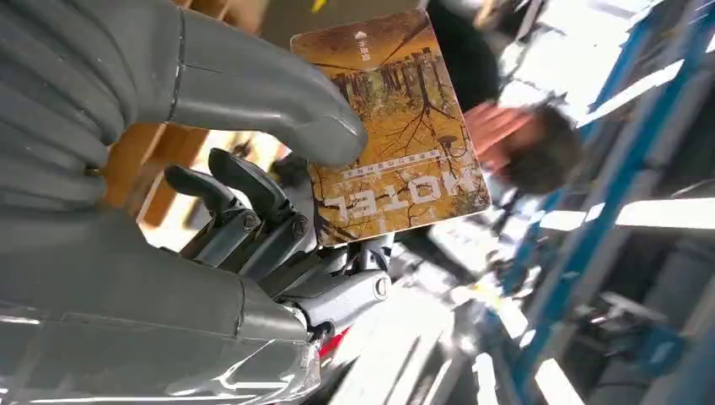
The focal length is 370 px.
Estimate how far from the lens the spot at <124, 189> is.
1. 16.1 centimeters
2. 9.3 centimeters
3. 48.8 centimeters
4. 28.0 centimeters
4.
